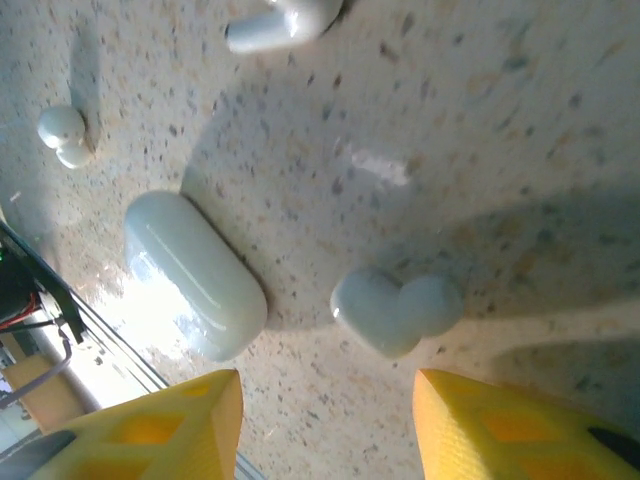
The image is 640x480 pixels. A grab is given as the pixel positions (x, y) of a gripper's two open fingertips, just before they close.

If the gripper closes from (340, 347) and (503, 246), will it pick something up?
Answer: No

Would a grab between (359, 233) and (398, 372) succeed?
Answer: Yes

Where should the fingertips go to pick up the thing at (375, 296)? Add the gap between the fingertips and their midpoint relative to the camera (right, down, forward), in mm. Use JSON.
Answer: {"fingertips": [[345, 176], [430, 418]], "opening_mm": 64, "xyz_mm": [16, 15, 89]}

